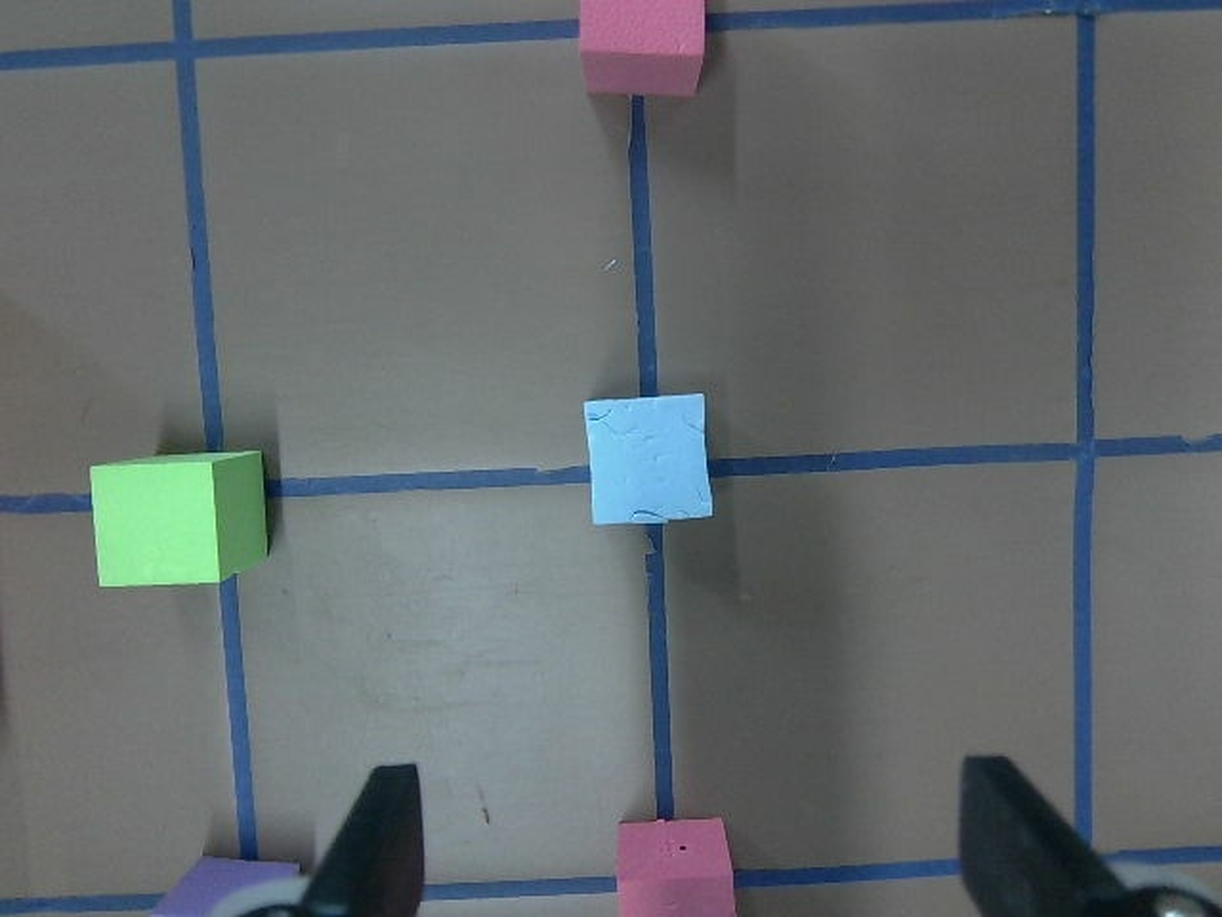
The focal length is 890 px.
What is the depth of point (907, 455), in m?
0.490
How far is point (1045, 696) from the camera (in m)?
0.500
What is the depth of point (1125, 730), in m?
0.501
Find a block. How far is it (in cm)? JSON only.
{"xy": [176, 516], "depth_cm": 43.1}
